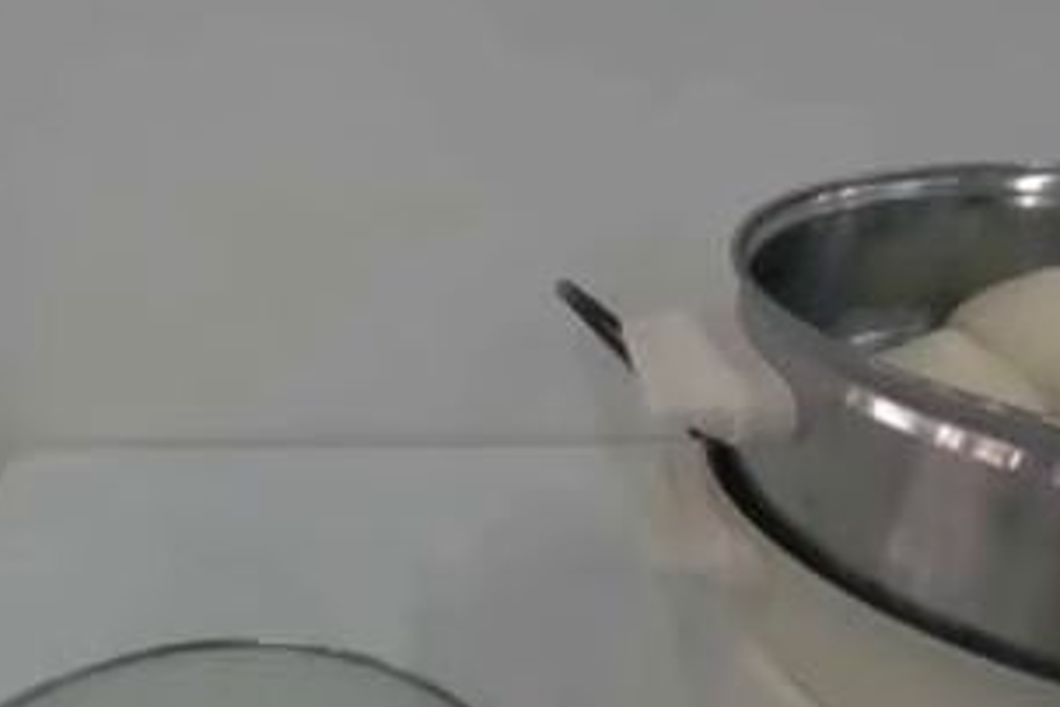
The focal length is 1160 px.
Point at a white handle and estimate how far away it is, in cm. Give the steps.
Pixel: (708, 383)
Endpoints: (638, 378), (781, 378)
Size in pixels = 781 - 638 = 143 px
True size ≈ 4.8 cm
Depth = focal length · true size / size in pixels = 1160 · 4.8 / 143 = 38.9 cm
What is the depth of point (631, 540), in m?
0.661
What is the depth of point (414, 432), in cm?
75.4
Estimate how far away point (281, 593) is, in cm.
61.8
